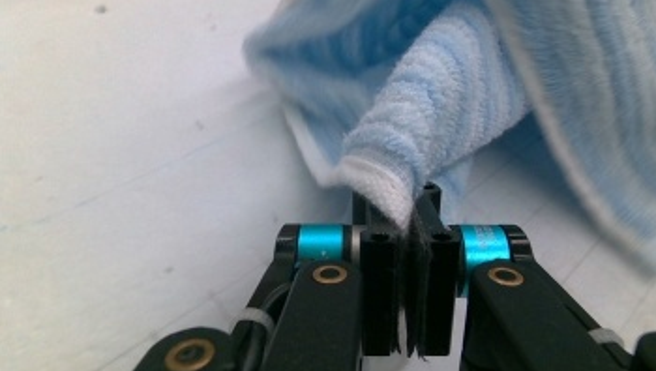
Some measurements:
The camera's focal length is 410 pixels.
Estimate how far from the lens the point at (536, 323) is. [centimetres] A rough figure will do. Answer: 6 centimetres
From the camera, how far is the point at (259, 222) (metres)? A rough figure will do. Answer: 0.15 metres
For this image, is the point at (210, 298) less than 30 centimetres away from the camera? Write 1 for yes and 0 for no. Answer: 1
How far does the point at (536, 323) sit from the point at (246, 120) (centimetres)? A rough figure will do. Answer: 14 centimetres
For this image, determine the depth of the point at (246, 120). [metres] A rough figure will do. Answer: 0.18 metres
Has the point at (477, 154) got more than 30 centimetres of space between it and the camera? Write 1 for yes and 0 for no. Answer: 0
